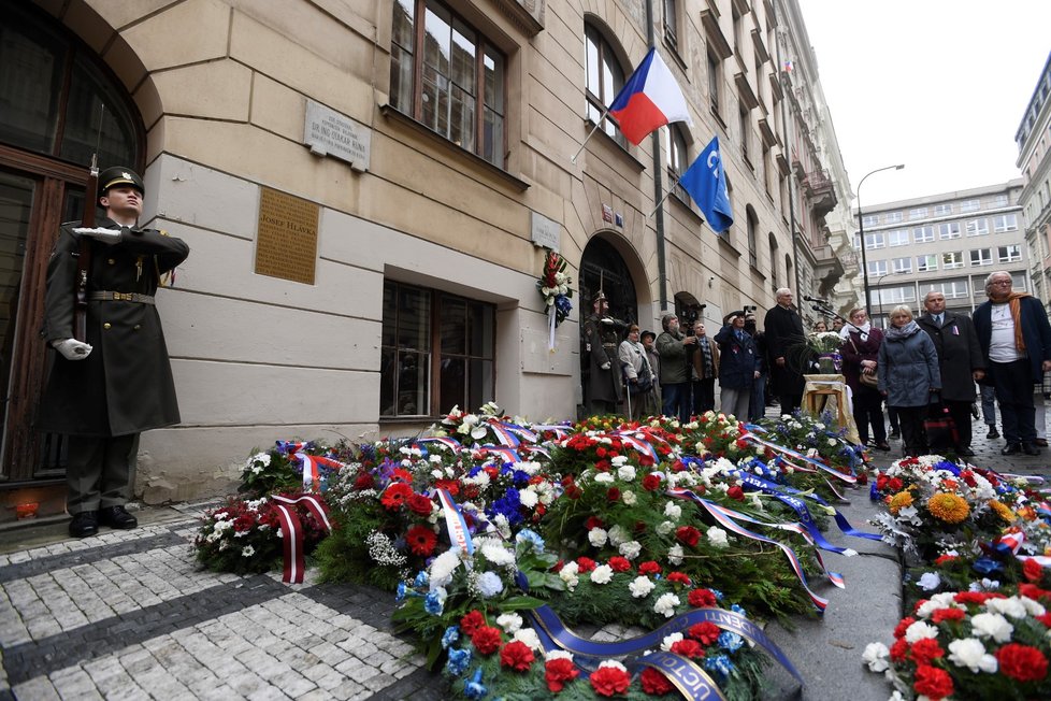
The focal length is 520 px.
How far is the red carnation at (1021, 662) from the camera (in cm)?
112.1
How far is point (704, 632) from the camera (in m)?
1.461
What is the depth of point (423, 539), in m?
2.125
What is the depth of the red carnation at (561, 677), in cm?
136.1
